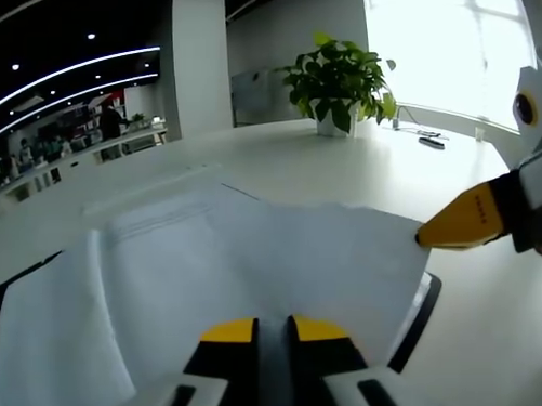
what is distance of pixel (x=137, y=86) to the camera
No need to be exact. It's about 488 cm away.
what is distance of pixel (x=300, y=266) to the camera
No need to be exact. It's about 15 cm away.
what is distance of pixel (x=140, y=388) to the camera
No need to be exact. It's about 7 cm away.
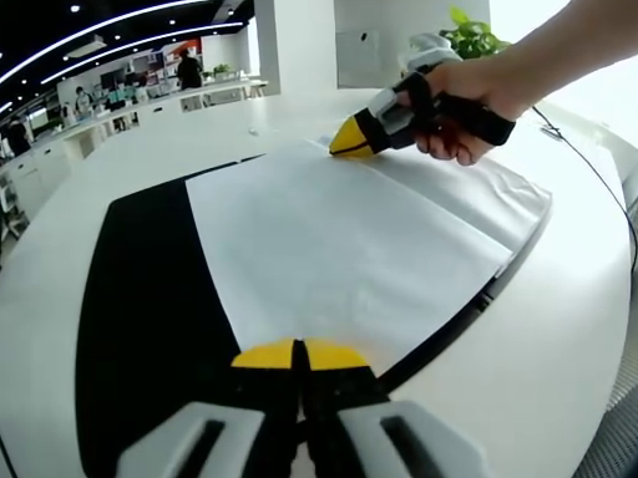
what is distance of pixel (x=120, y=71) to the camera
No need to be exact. It's about 331 cm away.
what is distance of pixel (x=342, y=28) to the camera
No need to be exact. It's about 282 cm away.
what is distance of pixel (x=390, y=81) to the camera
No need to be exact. It's about 267 cm away.
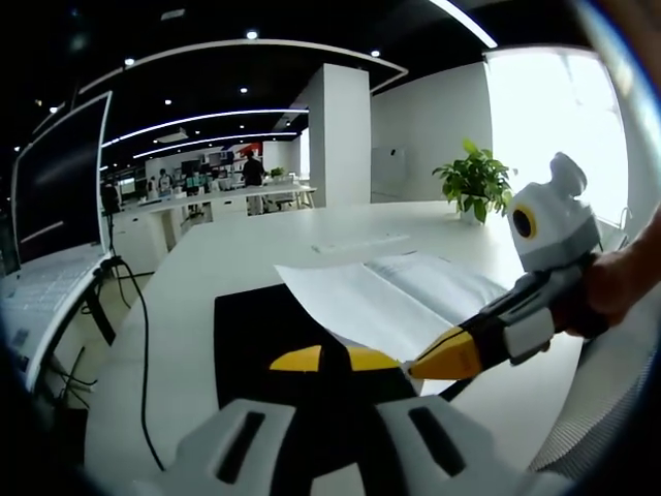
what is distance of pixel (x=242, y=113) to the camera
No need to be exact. It's about 406 cm away.
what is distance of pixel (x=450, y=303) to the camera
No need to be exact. It's about 30 cm away.
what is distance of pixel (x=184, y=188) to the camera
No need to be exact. It's about 463 cm away.
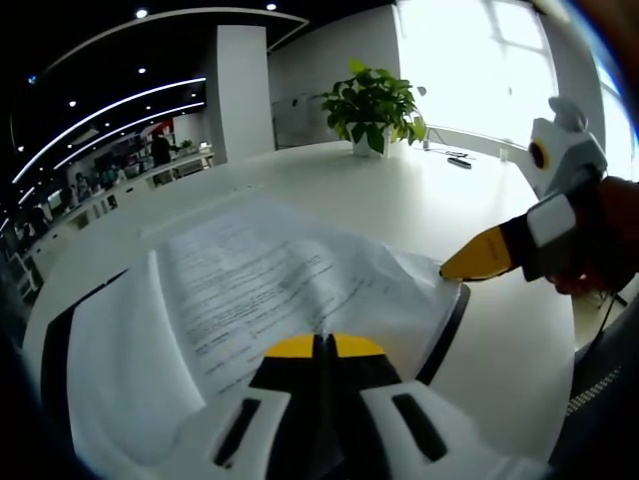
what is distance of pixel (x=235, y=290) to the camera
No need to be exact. It's about 16 cm away.
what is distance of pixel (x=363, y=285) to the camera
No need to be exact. It's about 15 cm away.
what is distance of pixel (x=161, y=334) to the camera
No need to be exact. It's about 11 cm away.
